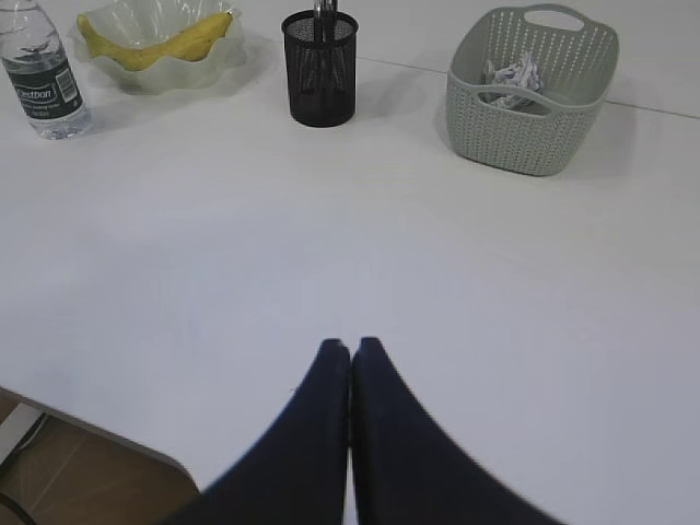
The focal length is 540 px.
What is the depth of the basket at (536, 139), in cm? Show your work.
Real size ≈ 15.9 cm
Edge pixels: (453, 61), (598, 110)
Size in the image = √((598 - 453)² + (110 - 61)²) = 153 px
Depth = focal length × real size / size in the image = 540 × 15.9 / 153 = 56.1 cm
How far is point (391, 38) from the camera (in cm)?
78.4
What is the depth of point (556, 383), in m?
0.387
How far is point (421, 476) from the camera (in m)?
0.069
